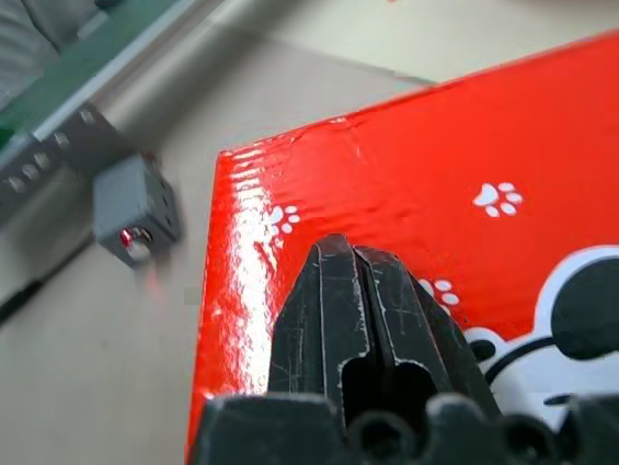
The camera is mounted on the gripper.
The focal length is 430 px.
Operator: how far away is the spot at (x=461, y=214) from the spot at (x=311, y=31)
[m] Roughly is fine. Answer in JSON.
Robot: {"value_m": 0.30}
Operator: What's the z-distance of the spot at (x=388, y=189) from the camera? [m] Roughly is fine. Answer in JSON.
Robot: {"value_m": 0.13}
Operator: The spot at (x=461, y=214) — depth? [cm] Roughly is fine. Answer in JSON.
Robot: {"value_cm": 11}
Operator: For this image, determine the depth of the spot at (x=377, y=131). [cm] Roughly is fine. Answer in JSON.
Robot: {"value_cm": 14}
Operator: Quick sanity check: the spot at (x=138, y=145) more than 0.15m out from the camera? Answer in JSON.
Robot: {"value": true}
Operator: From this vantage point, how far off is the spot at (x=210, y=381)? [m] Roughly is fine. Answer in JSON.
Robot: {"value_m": 0.11}
